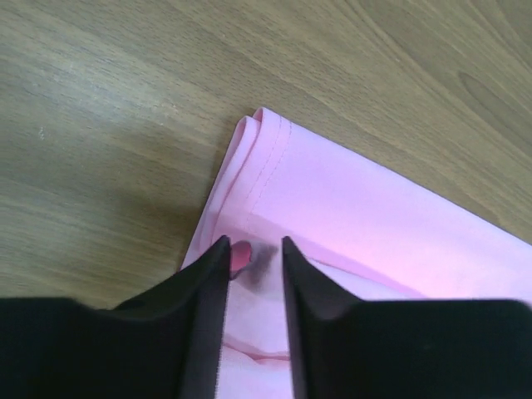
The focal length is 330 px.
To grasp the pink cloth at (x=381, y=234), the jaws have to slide right.
